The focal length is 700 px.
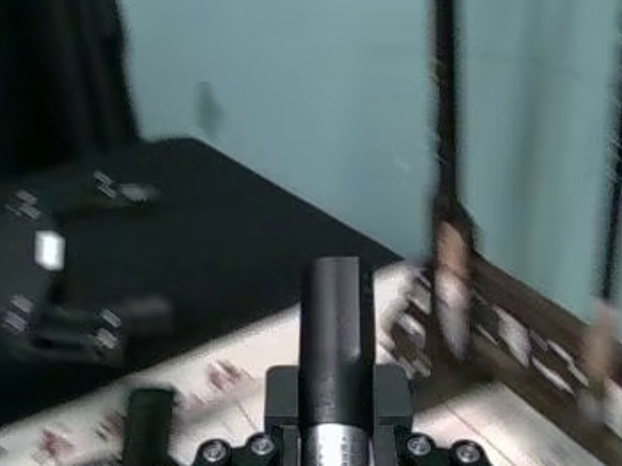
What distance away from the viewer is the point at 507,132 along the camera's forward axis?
431mm

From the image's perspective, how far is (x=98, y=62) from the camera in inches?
35.68

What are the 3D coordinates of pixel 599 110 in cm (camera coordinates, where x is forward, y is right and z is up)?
(37.3, 15.6, 6.6)

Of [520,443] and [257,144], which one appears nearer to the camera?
[520,443]

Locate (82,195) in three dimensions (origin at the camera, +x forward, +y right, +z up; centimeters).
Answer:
(61.5, -20.2, 3.3)

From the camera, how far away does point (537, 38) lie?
0.39 meters

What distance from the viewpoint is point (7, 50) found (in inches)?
38.50

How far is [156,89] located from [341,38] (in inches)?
14.75

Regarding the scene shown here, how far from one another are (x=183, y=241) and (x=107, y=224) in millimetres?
81

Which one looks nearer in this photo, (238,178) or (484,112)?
(484,112)

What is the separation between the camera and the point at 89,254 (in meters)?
0.55

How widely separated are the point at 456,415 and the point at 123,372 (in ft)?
0.67

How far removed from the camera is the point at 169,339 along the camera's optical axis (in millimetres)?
462

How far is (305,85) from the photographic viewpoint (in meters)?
0.58

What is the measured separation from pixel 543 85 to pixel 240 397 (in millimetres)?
252

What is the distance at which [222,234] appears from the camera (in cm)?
54.9

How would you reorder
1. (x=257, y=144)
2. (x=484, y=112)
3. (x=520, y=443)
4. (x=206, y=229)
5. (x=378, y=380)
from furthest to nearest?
(x=257, y=144) → (x=206, y=229) → (x=484, y=112) → (x=520, y=443) → (x=378, y=380)
